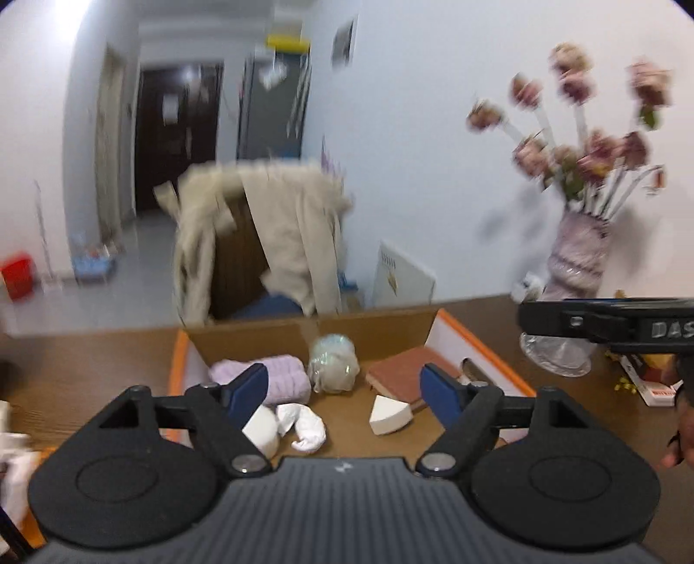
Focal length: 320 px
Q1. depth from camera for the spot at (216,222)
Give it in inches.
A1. Relative to the camera, the spot at (216,222) sits at a depth of 34.2 inches.

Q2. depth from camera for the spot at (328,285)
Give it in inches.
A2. Relative to the camera, the spot at (328,285) sits at a depth of 39.7 inches.

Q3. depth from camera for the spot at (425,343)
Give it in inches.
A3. Relative to the camera, the spot at (425,343) sits at a depth of 17.5 inches.

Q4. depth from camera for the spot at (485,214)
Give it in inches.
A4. Relative to the camera, the spot at (485,214) sits at a depth of 35.5 inches.

